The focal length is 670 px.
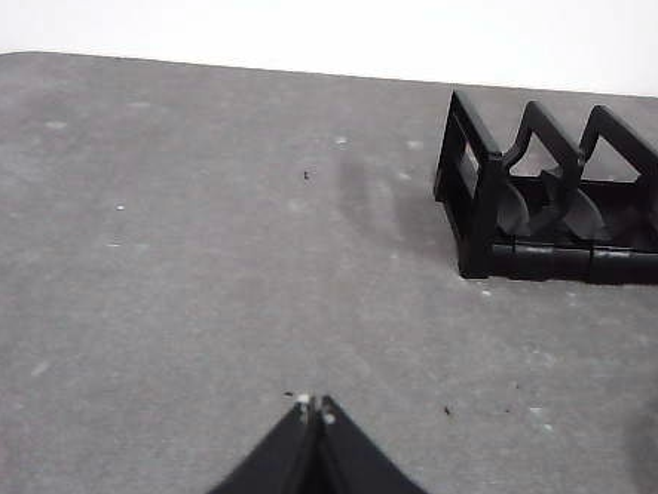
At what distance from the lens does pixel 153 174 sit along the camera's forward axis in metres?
0.492

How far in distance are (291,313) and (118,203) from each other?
0.164 metres

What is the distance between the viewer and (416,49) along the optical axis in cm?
75.3

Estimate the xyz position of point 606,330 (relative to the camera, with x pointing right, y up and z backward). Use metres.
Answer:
(0.151, -0.045, -0.369)

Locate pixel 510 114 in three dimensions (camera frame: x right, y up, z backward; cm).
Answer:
(18.1, 13.2, -68.7)

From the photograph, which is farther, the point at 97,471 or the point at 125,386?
the point at 125,386

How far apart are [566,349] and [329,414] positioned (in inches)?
10.38

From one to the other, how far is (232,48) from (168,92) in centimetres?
12.5

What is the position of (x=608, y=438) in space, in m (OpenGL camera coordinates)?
(0.123, -0.085, -0.298)

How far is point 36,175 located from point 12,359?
0.666 ft

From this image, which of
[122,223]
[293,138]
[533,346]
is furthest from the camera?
[293,138]

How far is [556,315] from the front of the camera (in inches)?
14.90

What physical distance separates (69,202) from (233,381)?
0.682 feet

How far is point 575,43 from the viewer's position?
752mm

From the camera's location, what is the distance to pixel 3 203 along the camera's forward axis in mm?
435

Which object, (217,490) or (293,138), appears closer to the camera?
(217,490)

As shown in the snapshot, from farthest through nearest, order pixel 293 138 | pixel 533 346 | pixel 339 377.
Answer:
pixel 293 138
pixel 533 346
pixel 339 377

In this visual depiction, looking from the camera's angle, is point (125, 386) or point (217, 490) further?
point (125, 386)

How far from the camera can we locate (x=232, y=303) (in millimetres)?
362

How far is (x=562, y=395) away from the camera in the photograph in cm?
32.0

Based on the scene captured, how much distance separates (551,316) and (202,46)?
51.8 centimetres

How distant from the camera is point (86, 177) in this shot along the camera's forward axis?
1.576 feet

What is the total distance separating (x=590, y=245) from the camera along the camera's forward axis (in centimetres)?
41.1
